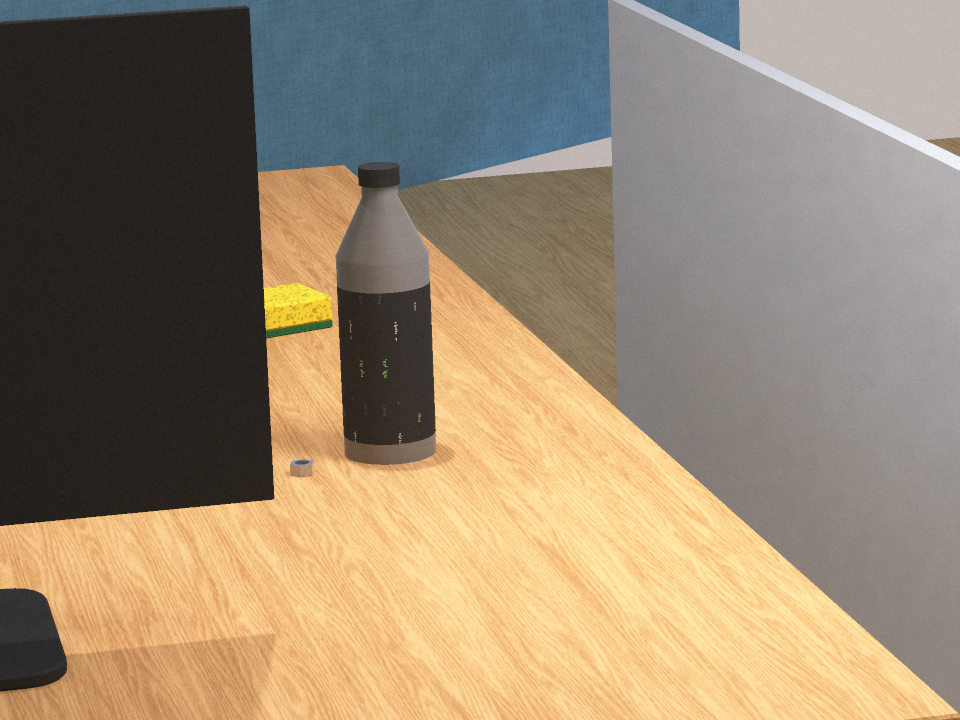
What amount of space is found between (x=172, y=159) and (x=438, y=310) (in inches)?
34.69

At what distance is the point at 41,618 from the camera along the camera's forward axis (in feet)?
6.99

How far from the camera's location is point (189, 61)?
6.711 feet

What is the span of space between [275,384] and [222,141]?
2.155 ft

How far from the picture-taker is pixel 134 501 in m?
2.10

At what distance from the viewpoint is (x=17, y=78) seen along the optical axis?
6.644 feet

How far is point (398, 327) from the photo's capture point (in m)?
2.45

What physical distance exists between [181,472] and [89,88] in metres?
0.25

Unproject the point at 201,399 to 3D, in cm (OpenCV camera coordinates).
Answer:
(-17.2, 2.4, 209.8)

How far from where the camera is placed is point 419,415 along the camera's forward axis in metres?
2.47

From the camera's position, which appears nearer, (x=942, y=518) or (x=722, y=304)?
(x=942, y=518)

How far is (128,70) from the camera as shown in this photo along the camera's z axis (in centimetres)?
203.9

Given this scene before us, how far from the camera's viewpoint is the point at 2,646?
6.824 ft

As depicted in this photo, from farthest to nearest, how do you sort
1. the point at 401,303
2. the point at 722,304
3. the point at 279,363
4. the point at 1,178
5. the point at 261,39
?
the point at 261,39 > the point at 722,304 > the point at 279,363 > the point at 401,303 > the point at 1,178

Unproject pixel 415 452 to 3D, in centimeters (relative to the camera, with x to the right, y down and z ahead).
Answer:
(-4.7, 6.7, 247.4)

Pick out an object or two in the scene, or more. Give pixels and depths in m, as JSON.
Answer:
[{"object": "bottle", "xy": [385, 328], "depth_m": 2.444}]

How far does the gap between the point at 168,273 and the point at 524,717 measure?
0.36 meters

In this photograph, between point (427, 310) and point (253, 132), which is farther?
point (427, 310)
